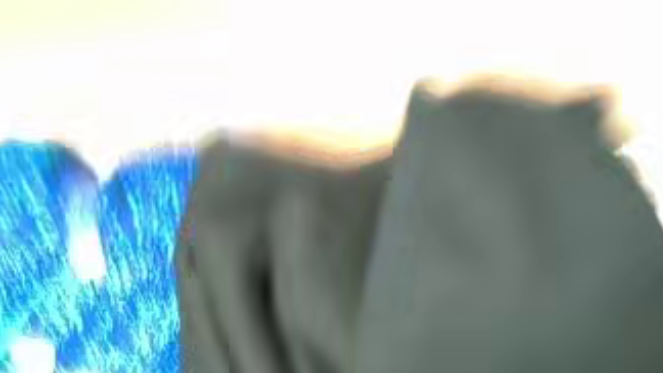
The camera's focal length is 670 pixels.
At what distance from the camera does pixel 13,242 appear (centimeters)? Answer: Around 27.4cm.
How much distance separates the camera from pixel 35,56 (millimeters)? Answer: About 457mm.
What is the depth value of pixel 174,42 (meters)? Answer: Maybe 0.411m.
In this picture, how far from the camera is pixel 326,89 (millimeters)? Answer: I'd estimate 363mm.
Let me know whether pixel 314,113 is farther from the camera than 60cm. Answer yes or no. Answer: No
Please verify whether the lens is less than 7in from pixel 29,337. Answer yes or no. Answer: No
